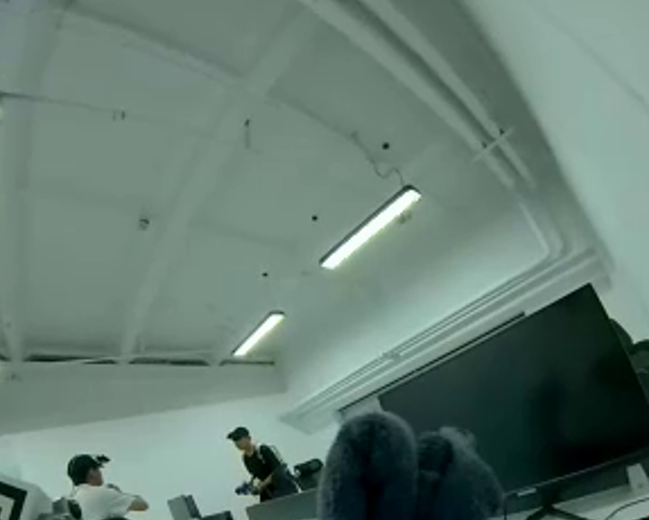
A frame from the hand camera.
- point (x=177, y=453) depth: 433 centimetres
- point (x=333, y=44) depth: 230 centimetres
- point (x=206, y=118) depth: 255 centimetres
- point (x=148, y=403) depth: 466 centimetres
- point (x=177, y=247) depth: 338 centimetres
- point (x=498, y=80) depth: 244 centimetres
